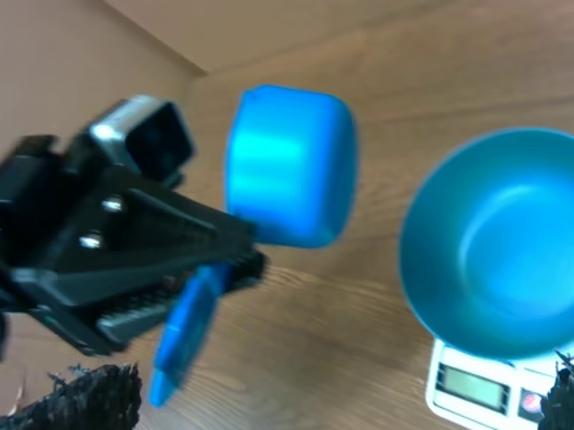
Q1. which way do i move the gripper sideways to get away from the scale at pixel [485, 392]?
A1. left

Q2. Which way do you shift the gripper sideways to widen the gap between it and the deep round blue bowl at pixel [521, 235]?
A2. left

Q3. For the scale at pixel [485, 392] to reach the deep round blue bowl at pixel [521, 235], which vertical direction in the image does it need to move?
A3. up

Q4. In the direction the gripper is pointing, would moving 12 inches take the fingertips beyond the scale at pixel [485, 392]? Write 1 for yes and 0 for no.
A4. 1

